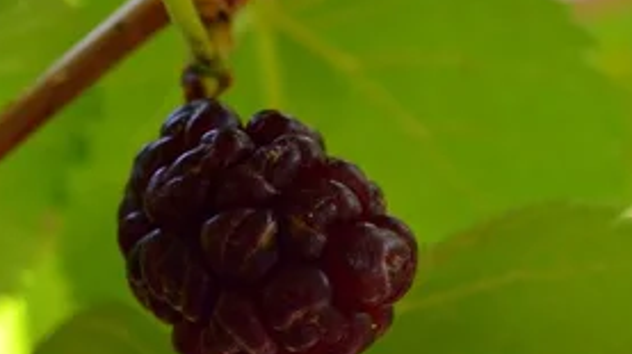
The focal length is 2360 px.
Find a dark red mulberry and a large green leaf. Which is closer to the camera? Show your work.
Dark red mulberry: pixel (261, 245), depth ≈ 14.7 cm
Large green leaf: pixel (379, 78), depth ≈ 19.4 cm
Compare the depths: 14.7 < 19.4
Closer: dark red mulberry
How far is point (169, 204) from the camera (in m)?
0.148
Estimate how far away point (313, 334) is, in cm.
14.6
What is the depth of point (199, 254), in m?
0.147
